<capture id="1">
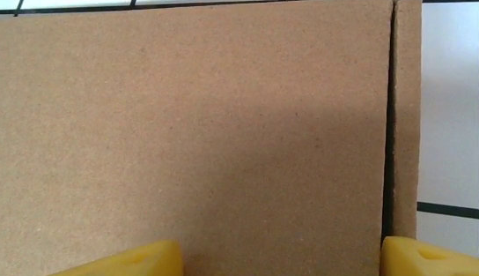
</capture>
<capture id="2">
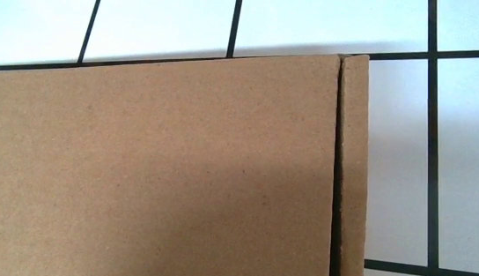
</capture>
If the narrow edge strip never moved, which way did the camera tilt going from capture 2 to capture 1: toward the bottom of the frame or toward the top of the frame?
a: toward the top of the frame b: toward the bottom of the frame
b
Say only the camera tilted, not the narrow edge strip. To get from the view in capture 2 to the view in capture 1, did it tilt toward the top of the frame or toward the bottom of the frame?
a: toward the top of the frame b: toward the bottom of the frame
b
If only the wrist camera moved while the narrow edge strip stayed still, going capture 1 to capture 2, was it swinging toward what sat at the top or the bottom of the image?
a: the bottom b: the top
b
